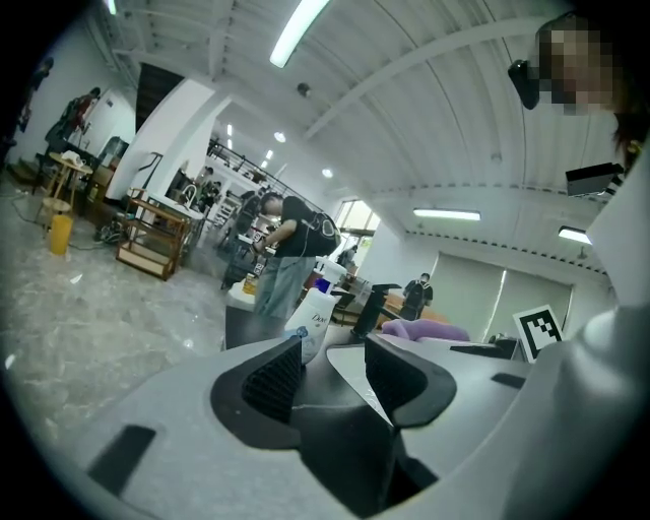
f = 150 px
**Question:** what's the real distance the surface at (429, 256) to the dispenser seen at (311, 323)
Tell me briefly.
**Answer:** 4.60 m

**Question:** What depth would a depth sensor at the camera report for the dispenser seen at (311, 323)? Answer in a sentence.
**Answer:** I'd estimate 0.22 m.

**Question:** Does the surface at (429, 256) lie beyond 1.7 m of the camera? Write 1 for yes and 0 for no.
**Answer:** 1

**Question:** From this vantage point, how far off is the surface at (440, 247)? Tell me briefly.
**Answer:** Somewhere near 3.71 m.

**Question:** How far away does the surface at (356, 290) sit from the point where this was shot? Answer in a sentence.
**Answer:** The surface at (356, 290) sits about 4.68 m away.

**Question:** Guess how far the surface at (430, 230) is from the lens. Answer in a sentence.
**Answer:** It's roughly 3.67 m from the lens.

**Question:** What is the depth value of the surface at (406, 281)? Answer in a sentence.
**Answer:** The surface at (406, 281) sits about 4.10 m away.

